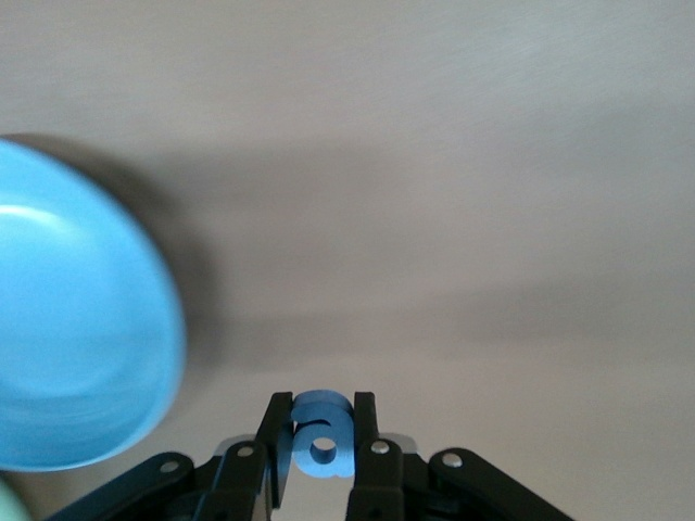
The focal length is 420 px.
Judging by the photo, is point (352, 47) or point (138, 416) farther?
point (138, 416)

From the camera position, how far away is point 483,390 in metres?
0.259

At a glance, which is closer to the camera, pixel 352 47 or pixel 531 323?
pixel 352 47

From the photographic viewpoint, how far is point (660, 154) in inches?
8.34

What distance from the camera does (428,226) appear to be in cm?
22.7

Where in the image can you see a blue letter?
[321,436]

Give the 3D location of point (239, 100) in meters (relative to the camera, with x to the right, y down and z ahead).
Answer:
(-0.055, -0.081, 0.209)

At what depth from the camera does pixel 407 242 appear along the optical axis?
23.0cm

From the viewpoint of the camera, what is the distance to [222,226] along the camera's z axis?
0.230 m

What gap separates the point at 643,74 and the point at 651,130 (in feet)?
0.091

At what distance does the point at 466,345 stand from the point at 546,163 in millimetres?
111

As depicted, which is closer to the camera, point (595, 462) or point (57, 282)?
point (57, 282)

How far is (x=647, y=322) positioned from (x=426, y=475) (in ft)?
0.665

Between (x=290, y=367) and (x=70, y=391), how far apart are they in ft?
0.456

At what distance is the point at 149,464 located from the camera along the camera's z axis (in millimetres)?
109

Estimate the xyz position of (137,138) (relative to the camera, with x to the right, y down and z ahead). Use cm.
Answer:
(-11.0, -6.4, 21.6)

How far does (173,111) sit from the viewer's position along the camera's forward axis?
211 mm

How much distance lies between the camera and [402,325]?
0.246 metres
